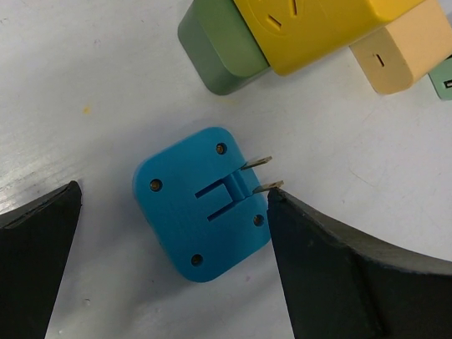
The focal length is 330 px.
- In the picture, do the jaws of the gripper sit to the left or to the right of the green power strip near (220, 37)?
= left
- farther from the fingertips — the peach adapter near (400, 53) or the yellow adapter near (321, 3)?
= peach adapter
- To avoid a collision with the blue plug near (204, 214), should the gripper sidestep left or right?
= left
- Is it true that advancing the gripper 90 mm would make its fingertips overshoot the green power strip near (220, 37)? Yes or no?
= yes
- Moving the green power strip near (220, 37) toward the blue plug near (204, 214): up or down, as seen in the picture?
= down
